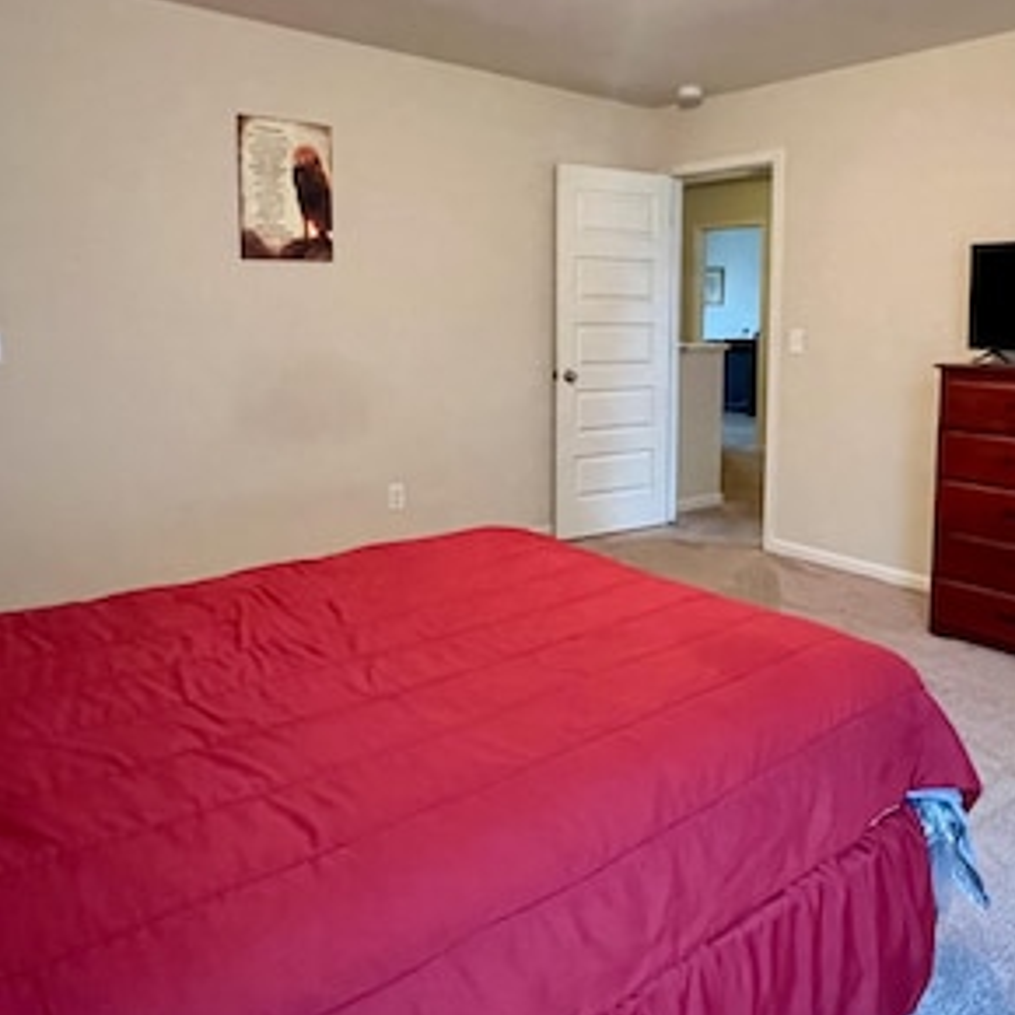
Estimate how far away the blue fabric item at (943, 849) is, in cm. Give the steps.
Edge pixels: (937, 788), (974, 906)
Actual size ≈ 23.2 cm
Apparent size = sqrt((974 - 937)^2 + (906 - 788)^2) = 124 px
Focal length ≈ 900 px
Distance = focal length * actual size / apparent size = 900 * 23.2 / 124 = 168.4 cm
